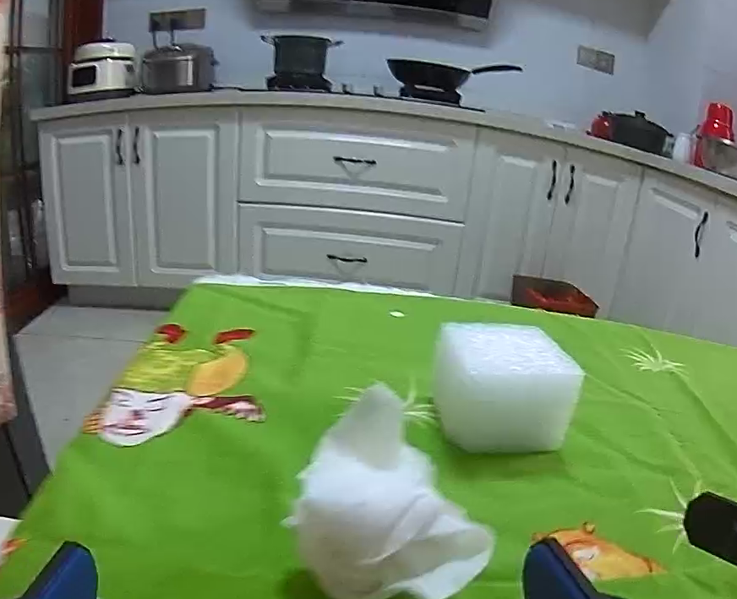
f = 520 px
the spot at pixel (338, 218) camera depth: 1.7 meters
the spot at pixel (438, 18) depth value: 1.9 meters
which farther the spot at pixel (494, 400) vs the spot at pixel (236, 160): The spot at pixel (236, 160)
camera range to the spot at pixel (583, 280): 1.7 meters
viewer distance to the spot at pixel (268, 274): 1.7 meters
